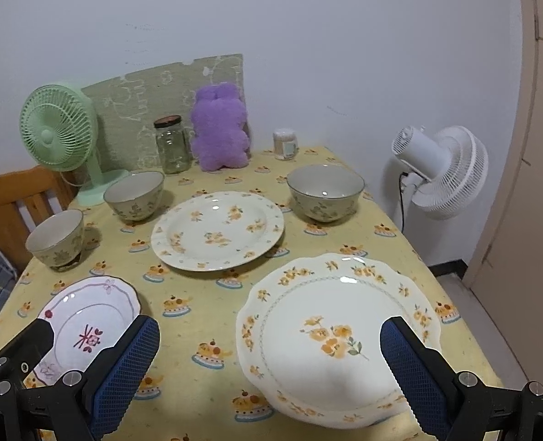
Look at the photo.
<question>What's the distance from my viewpoint to the spot at pixel (427, 99) (centimetres)? Just the number.</question>
<answer>74.6</answer>
<question>Would you say the spot at pixel (314, 69) or the spot at pixel (84, 125) is farther from the camera?</question>
<answer>spot at pixel (314, 69)</answer>
<question>How far is the spot at pixel (415, 77) from me, looking through this camera (centimetres)? Just the number.</question>
<answer>70.5</answer>
